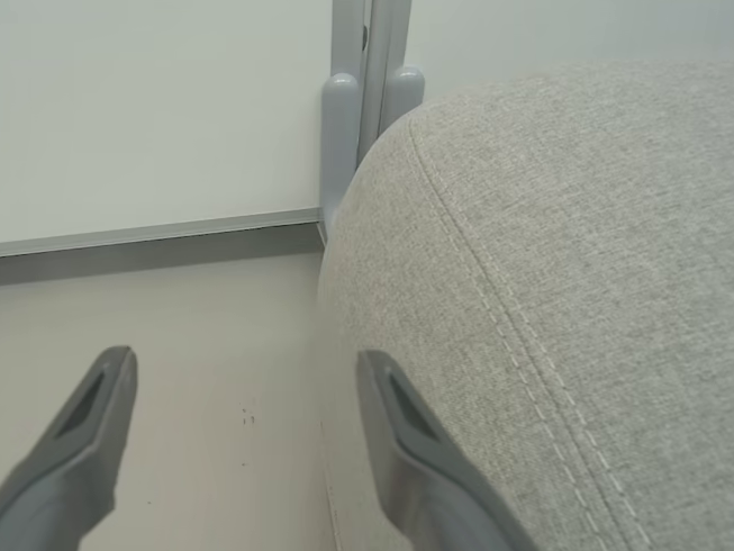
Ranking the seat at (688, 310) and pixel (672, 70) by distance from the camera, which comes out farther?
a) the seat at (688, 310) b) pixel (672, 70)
b
